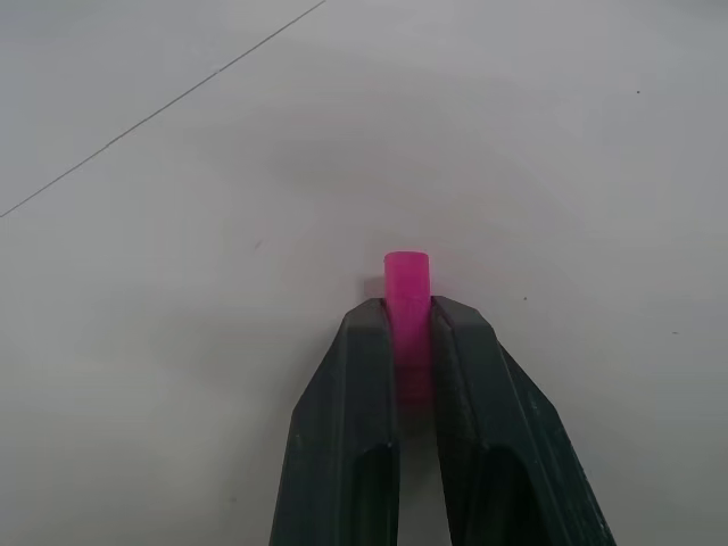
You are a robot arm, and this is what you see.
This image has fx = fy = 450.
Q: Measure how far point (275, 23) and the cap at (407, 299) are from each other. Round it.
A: 14 cm
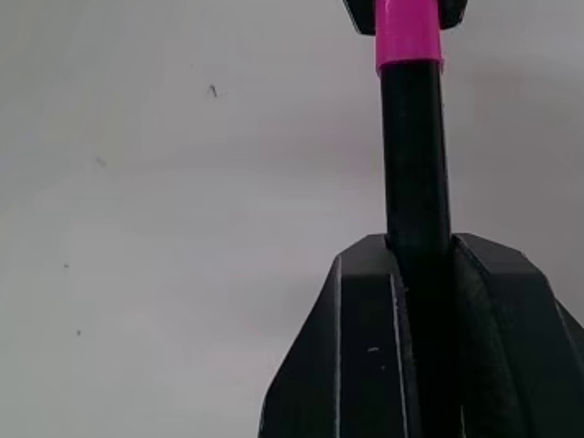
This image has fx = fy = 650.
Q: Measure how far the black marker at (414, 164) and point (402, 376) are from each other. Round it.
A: 4 cm
